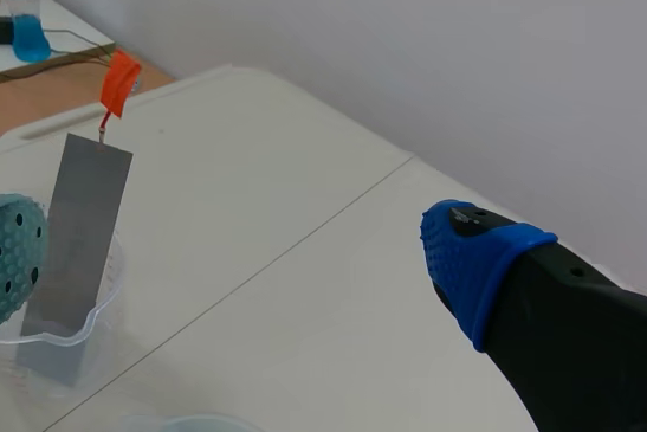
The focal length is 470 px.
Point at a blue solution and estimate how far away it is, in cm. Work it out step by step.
Position in the image: (31, 47)
Edges: (31, 15), (31, 62)
Size in the image = 62 − 15 = 47 px
Actual size ≈ 9.0 cm
Distance from the camera = focal length × actual size / size in the image = 470 × 9.0 / 47 = 90.0 cm
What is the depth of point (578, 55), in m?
0.50
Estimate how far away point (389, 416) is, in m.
0.32
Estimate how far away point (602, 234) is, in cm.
56.6
